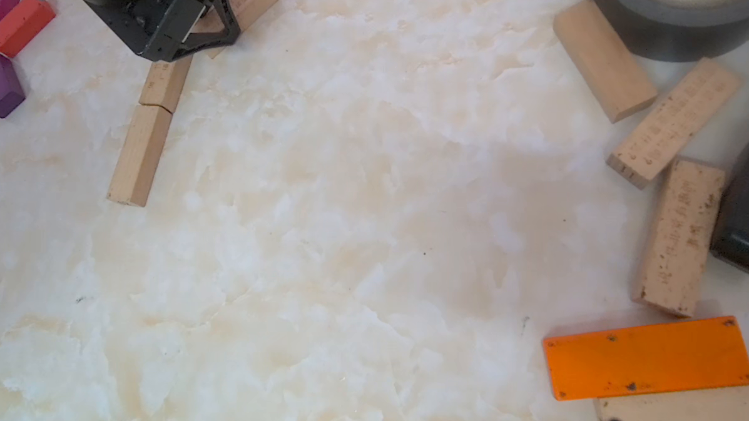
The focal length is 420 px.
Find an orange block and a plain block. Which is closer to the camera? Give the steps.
Orange block: pixel (672, 356), depth ~ 20.5 cm
Plain block: pixel (614, 75), depth ~ 25.2 cm
Compare the depths: 20.5 < 25.2
Closer: orange block
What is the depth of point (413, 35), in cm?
31.1
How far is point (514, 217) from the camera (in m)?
0.256
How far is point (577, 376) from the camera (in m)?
0.213
